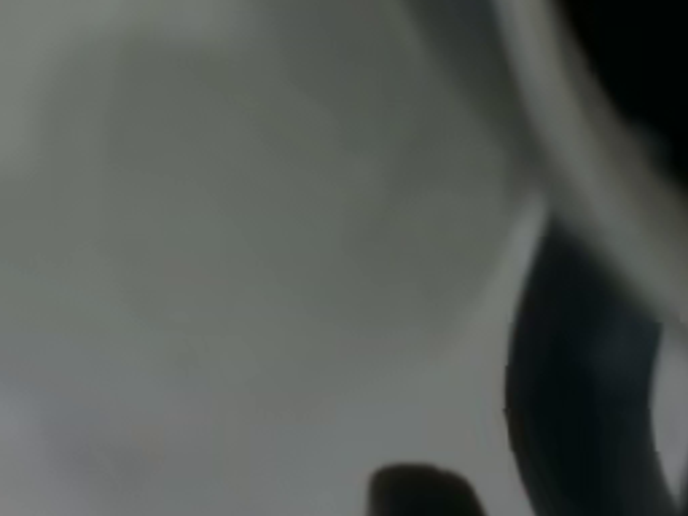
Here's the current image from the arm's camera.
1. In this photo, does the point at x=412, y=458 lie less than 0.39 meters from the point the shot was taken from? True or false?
True
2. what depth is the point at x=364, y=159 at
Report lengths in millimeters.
Roughly 210 millimeters from the viewpoint.
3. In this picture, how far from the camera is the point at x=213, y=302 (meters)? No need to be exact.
I'd say 0.22 meters.
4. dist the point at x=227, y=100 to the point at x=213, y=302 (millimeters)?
My estimate is 28 millimeters.
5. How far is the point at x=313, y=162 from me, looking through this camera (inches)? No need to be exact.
About 8 inches from the camera.
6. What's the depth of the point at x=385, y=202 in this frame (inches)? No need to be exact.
Around 8 inches.
